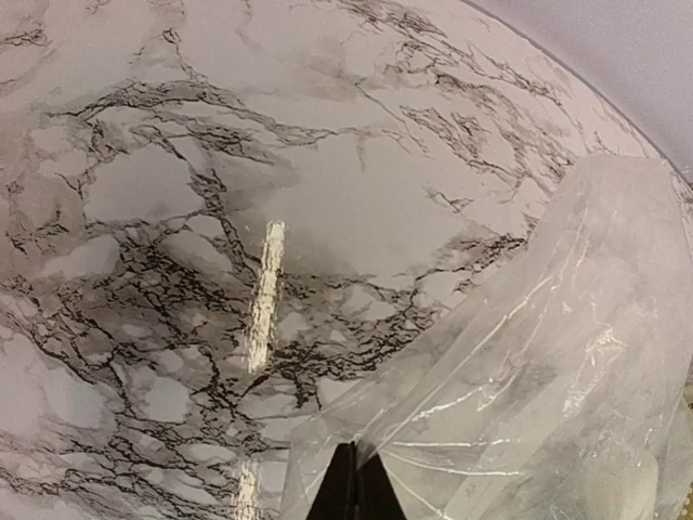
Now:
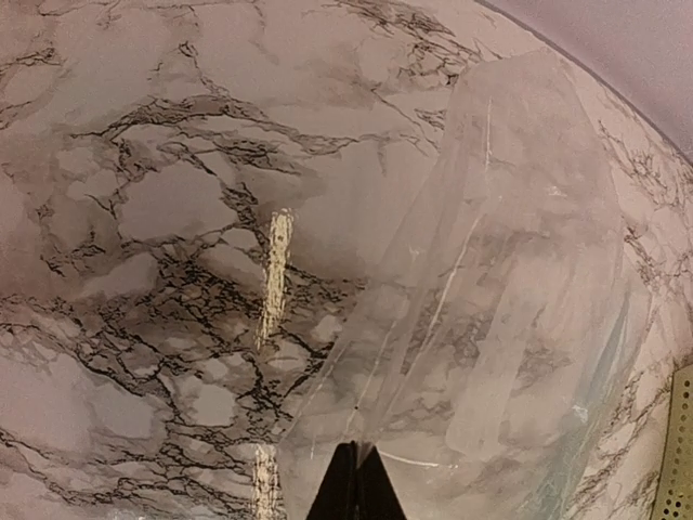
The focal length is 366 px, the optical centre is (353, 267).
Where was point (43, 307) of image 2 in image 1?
[4, 284]
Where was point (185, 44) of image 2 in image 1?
[169, 31]
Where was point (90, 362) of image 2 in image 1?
[44, 344]
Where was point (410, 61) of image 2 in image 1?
[399, 58]
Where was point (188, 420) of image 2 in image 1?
[140, 414]
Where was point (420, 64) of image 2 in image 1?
[409, 62]
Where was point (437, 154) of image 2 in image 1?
[421, 152]
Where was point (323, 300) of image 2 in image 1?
[288, 296]
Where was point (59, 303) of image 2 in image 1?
[19, 281]
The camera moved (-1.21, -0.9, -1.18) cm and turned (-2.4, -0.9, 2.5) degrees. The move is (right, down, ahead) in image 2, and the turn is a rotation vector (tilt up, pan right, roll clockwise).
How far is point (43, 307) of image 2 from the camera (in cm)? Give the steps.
In image 1: (4, 284)
Lens distortion: too large to triangulate
Depth ~ 13.1 cm
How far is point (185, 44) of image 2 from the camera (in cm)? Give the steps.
In image 1: (169, 31)
Lens distortion: too large to triangulate
Depth ~ 17.1 cm
